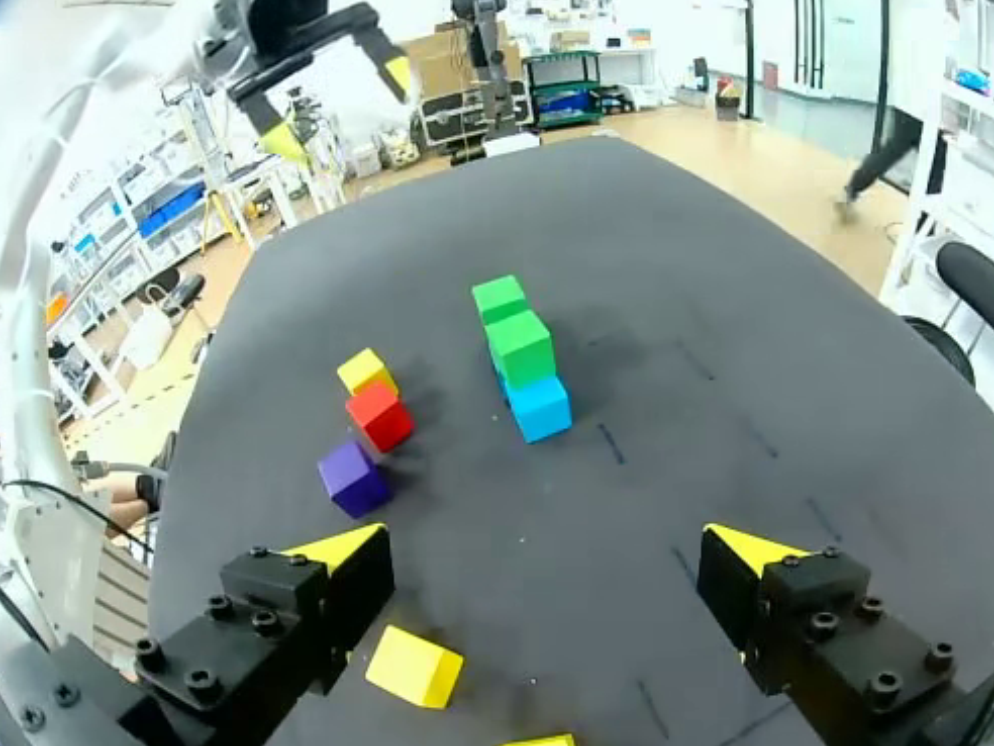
1. Can the hand, opened 5.1 cm, get around the green cube located at (x=518, y=340)?
Yes.
2. Which is nearer in depth, the yellow cube located at (x=411, y=668) or the green cube located at (x=518, y=340)?
The yellow cube.
3. So which is further, the purple cube located at (x=356, y=488) or the red cube located at (x=374, y=407)?
The red cube.
